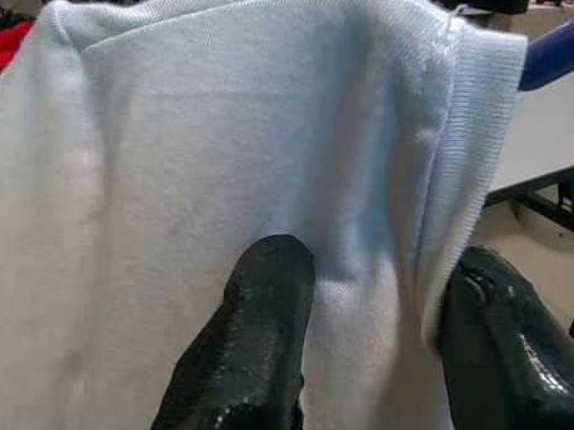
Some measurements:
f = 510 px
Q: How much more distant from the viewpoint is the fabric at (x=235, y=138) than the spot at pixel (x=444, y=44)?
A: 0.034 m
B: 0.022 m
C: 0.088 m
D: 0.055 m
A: B
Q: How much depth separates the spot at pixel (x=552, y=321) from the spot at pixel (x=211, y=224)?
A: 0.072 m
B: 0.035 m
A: B
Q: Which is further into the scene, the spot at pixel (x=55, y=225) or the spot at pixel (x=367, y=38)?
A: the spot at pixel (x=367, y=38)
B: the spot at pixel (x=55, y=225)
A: B
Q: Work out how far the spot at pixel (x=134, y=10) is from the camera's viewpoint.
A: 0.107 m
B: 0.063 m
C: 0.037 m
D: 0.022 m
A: A
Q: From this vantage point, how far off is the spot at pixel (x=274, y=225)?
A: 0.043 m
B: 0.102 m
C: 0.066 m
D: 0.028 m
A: B
